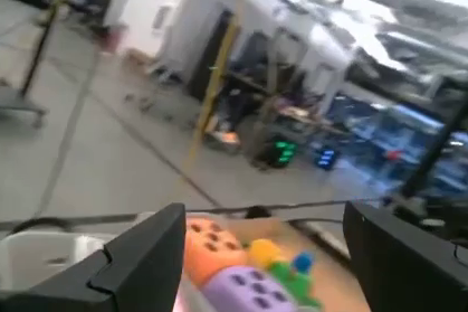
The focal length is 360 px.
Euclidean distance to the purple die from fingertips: 0.26 m
